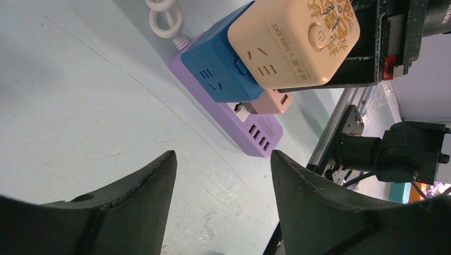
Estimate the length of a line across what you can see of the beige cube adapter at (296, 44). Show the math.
Physical size ~ 7.8 cm
Edge pixels: (231, 44), (354, 44)
Apparent size = 354 - 231 = 123 px
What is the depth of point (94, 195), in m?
0.077
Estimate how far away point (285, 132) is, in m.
0.346
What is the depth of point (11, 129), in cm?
16.2
